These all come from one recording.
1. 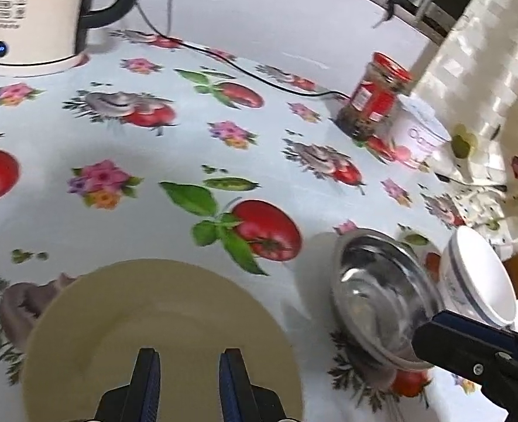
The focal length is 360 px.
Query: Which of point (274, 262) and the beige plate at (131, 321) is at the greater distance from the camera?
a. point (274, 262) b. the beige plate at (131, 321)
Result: a
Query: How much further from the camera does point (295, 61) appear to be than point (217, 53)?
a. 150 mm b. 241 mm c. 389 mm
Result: a
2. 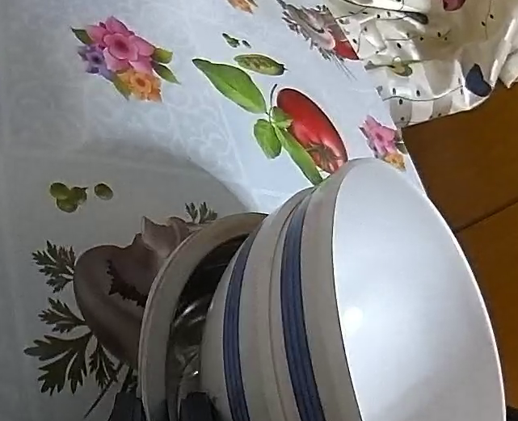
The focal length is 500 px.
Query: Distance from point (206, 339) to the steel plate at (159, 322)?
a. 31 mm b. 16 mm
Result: b
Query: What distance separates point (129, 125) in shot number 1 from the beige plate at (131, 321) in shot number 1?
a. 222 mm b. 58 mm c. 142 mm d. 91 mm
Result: a
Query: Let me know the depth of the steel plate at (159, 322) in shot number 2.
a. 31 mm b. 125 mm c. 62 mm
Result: b
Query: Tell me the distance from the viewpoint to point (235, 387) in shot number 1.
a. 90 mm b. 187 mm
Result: a
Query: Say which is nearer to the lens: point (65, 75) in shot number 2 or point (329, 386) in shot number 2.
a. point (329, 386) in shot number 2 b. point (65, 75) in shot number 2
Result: a
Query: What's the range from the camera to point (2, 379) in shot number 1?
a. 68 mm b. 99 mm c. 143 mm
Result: c
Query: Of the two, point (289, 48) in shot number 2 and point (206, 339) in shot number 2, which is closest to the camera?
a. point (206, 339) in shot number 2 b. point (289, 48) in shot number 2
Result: a
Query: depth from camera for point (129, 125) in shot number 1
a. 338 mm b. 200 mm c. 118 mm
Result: a
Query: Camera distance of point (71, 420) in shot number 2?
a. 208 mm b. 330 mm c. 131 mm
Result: c
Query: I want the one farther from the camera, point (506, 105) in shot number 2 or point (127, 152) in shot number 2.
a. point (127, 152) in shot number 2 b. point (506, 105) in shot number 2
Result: b
